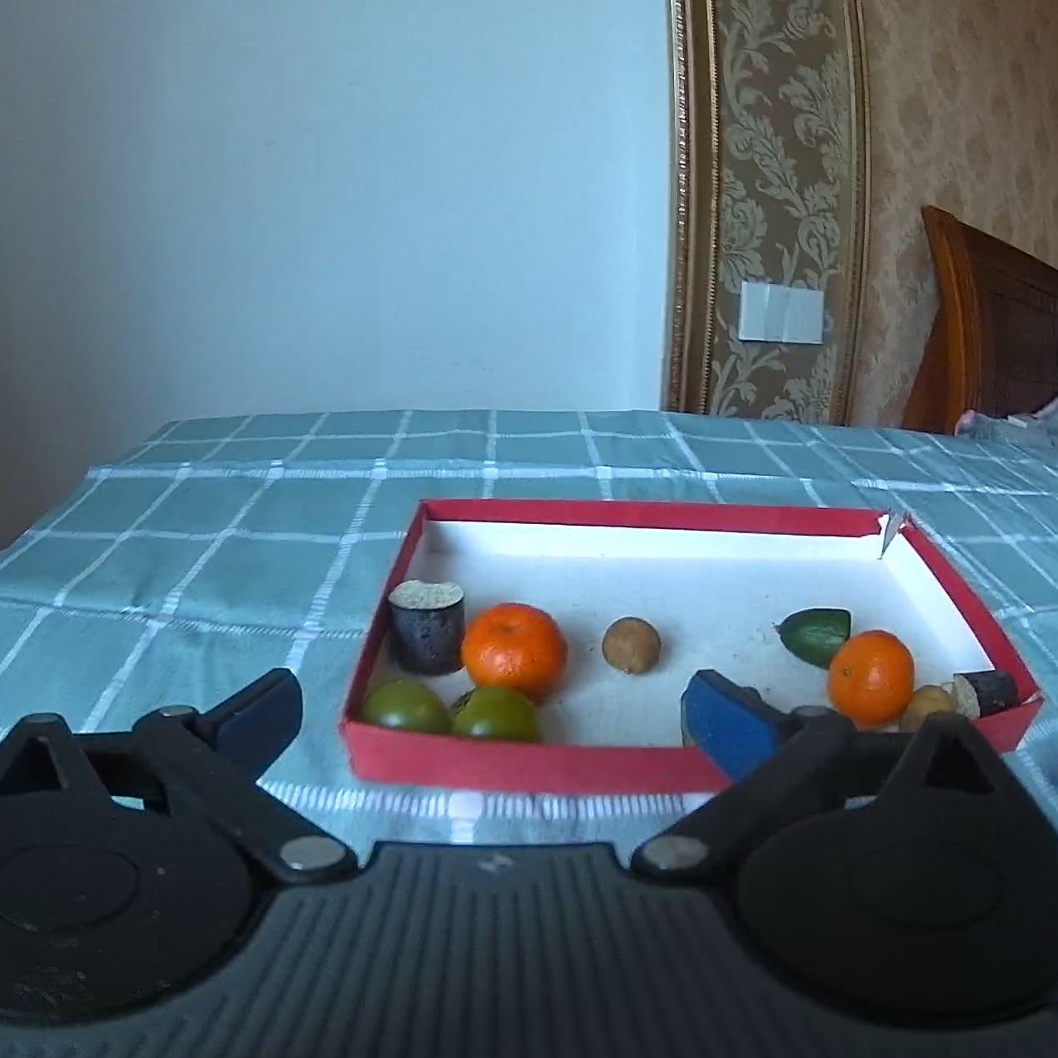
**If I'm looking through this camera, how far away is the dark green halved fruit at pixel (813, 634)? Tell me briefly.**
Roughly 27.5 cm from the viewpoint.

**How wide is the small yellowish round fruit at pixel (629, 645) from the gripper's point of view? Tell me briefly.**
Looks like 2.8 cm.

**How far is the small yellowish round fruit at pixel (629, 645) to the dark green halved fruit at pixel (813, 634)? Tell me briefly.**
Estimated: 9.7 cm.

